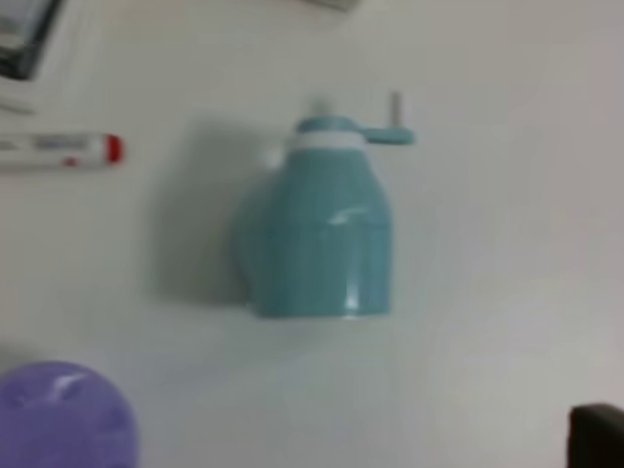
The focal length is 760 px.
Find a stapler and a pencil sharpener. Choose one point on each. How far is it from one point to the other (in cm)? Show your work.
Stapler: at (14, 22), depth ≈ 31.2 cm
Pencil sharpener: at (323, 235), depth ≈ 31.9 cm
Gap in the image plane ≈ 15.2 cm
Depth gap = 31.9 - 31.2 = 0.7 cm
Total distance = sqrt(gap in the image plane^2 + depth gap^2) = sqrt(15.2^2 + 0.7^2) = 15.2 cm
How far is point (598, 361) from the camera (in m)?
0.42
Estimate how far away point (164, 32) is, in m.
0.40
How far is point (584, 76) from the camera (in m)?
0.43
